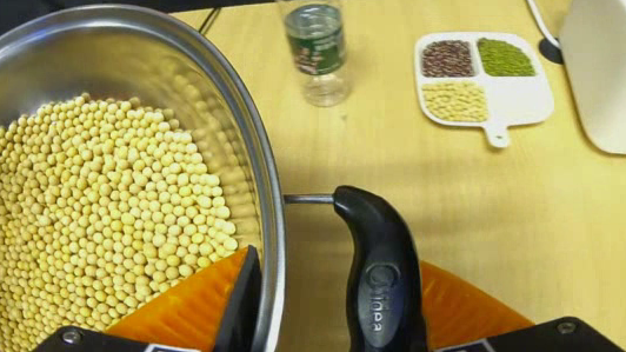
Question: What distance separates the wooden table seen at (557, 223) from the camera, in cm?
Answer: Depth: 29.9 cm.

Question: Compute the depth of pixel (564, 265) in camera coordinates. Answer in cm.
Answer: 27.9 cm.

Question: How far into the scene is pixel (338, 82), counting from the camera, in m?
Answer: The depth is 0.394 m.

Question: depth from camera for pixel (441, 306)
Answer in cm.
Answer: It's about 10.2 cm away.

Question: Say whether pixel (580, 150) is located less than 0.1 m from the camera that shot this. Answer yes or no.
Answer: no

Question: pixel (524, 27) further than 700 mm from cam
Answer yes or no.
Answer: no

